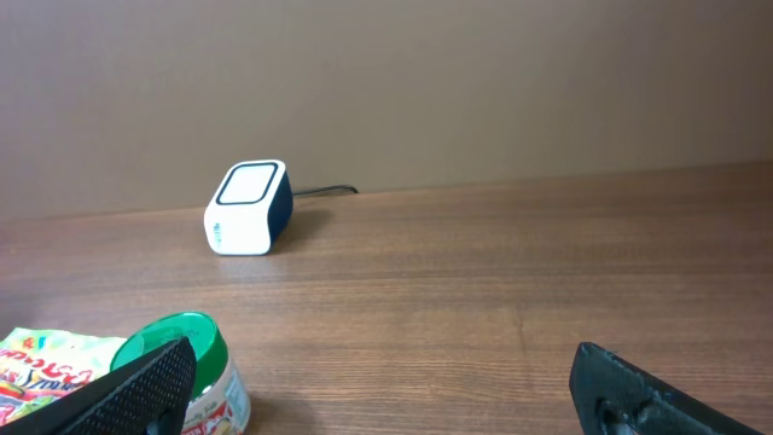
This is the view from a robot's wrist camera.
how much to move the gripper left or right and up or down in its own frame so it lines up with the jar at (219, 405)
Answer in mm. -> 102 millimeters to the left / 135 millimeters down
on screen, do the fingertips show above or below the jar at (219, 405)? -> Above
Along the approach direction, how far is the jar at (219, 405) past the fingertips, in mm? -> About 97 millimeters
